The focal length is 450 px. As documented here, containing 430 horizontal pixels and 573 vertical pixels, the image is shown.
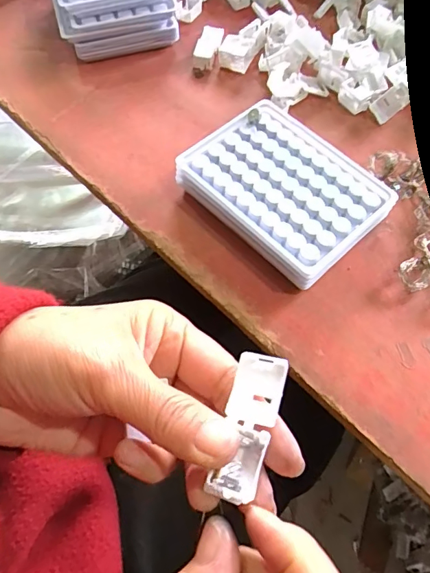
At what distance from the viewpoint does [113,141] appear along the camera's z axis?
1.207 feet

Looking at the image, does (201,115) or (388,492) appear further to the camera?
(388,492)

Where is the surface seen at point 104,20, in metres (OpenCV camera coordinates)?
(-0.096, -0.229, 0.391)

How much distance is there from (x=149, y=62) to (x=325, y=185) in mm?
216

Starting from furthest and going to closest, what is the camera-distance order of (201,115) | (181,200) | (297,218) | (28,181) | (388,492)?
(28,181)
(388,492)
(201,115)
(181,200)
(297,218)

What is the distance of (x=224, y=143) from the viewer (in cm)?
33.3

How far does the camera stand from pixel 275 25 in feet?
1.380

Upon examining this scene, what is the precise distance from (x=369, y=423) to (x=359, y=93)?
0.264m

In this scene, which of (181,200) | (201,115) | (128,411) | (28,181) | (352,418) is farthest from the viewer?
(28,181)

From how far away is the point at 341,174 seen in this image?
0.318 m

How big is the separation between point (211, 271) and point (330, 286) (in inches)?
3.18

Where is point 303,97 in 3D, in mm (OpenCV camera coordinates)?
(75, -160, 384)

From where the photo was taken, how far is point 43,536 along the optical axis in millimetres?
290

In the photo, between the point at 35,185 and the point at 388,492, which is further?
the point at 35,185

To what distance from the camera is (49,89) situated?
0.393m

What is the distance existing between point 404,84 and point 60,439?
370 millimetres

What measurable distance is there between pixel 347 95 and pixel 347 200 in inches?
4.85

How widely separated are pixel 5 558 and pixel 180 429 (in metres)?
0.198

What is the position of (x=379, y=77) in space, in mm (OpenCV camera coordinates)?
(138, -175, 380)

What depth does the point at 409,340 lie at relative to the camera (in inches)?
11.42

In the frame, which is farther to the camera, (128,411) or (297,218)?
(297,218)

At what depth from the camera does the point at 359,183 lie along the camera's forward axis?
1.036ft

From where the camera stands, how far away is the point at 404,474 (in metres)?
0.254
